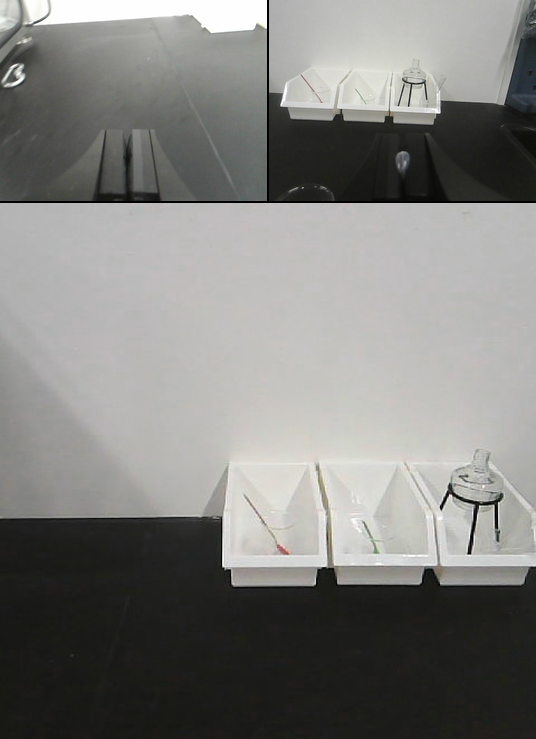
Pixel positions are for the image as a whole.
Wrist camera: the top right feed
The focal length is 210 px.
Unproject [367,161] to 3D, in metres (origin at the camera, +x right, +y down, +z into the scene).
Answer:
(-0.015, 0.029, 0.090)

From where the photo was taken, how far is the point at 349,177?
0.428 metres

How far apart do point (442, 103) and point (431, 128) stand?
0.214 metres

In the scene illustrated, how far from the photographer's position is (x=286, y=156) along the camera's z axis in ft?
1.562

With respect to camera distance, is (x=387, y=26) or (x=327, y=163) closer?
(x=327, y=163)

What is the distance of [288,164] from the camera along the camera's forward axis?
1.487ft

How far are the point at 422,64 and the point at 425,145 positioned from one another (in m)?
0.710

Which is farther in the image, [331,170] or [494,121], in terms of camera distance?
[494,121]

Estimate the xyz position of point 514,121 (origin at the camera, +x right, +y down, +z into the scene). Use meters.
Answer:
(0.384, 0.094, 0.708)

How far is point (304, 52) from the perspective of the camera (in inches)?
30.30

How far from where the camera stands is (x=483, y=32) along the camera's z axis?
0.756m

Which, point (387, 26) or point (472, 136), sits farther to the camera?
point (387, 26)

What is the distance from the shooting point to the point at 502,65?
2.629 ft

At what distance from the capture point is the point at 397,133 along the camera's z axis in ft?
1.968

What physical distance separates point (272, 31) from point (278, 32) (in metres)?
0.022

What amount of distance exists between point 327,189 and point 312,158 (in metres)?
0.216

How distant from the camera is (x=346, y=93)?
65.3cm
